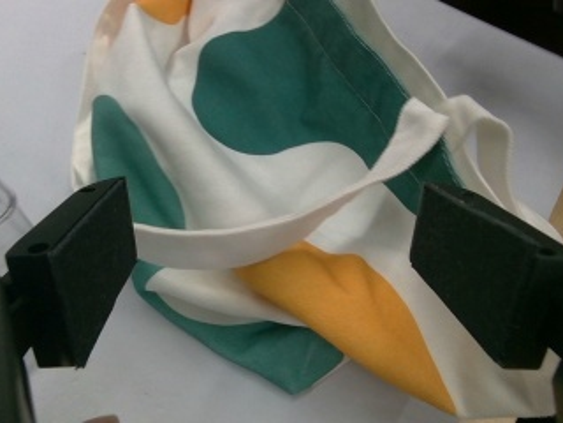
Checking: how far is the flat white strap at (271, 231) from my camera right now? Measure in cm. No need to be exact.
about 15 centimetres
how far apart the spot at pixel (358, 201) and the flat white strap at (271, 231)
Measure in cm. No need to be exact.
about 8 centimetres
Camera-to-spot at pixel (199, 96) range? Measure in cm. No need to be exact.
about 26 centimetres
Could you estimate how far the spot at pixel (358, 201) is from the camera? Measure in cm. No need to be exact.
about 22 centimetres
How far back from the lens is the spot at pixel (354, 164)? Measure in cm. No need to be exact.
about 23 centimetres
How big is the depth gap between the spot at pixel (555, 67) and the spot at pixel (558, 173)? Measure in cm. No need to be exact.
about 9 centimetres
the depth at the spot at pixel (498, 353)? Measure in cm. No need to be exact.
about 8 centimetres
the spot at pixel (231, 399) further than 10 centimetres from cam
yes
